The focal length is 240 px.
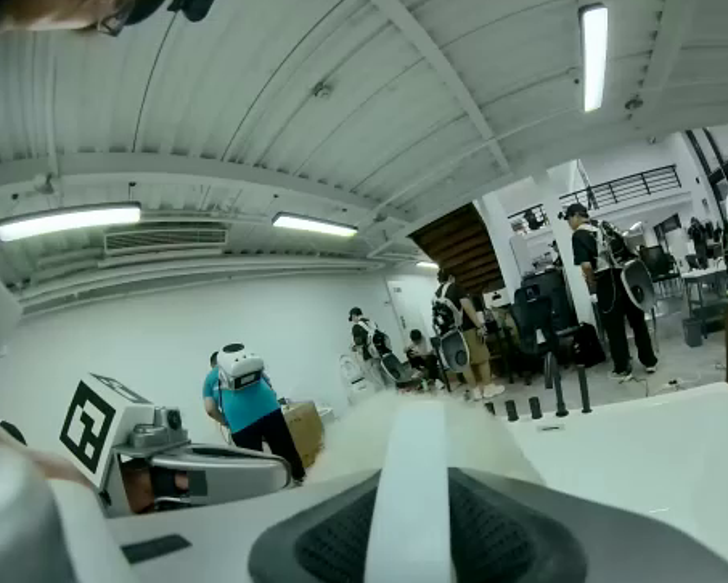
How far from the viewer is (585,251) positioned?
5.130 ft

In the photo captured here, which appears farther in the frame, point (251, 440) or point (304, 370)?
point (304, 370)

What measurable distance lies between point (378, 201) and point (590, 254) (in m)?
2.579

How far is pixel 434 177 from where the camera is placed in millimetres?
3019

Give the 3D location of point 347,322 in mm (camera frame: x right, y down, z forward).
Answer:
(-287, 522, 4272)

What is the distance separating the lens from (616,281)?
1.379 m

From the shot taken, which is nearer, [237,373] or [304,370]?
[237,373]

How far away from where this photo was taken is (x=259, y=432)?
1.732 m

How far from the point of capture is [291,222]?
100.88 inches

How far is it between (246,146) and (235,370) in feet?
5.526

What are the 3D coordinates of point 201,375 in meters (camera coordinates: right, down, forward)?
(-1.882, 0.842, 2.532)

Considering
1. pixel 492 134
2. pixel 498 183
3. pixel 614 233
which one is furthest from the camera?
pixel 498 183

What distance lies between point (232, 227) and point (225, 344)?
1.350 meters

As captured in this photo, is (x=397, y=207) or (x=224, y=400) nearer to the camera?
(x=224, y=400)

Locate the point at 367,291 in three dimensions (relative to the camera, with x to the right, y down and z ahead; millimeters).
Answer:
(59, -3, 4899)

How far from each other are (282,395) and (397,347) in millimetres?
2589

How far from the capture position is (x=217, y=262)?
270.9cm

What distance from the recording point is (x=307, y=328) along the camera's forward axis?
3.695 meters

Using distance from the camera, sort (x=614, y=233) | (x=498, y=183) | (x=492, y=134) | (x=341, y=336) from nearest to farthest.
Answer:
(x=614, y=233), (x=492, y=134), (x=498, y=183), (x=341, y=336)

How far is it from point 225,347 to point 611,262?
10.395 ft

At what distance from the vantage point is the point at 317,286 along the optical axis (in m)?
4.136

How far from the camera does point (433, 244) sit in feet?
14.687

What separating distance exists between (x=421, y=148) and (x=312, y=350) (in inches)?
116.46
